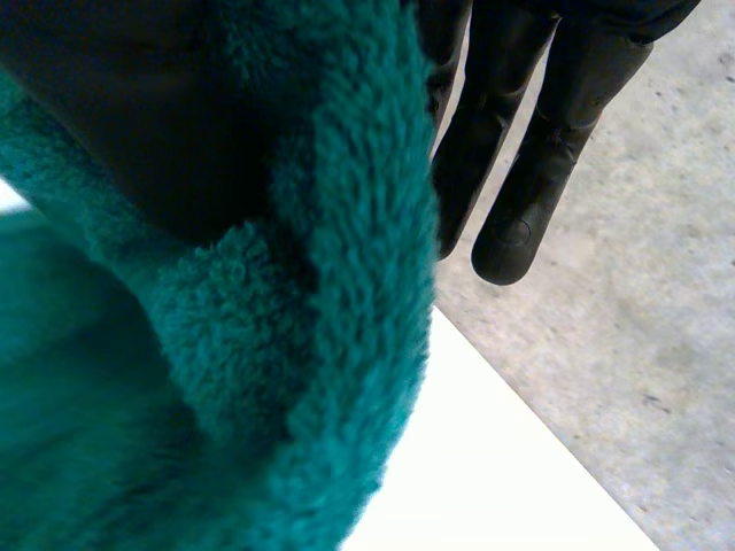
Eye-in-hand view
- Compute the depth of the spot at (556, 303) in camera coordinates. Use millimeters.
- 529 mm
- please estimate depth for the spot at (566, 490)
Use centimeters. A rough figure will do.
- 42 cm
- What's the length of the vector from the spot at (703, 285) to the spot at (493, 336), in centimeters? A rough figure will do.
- 23 cm
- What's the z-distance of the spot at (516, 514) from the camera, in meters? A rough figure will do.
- 0.31 m
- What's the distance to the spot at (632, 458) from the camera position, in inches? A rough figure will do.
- 20 in
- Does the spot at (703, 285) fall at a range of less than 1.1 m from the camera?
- Yes
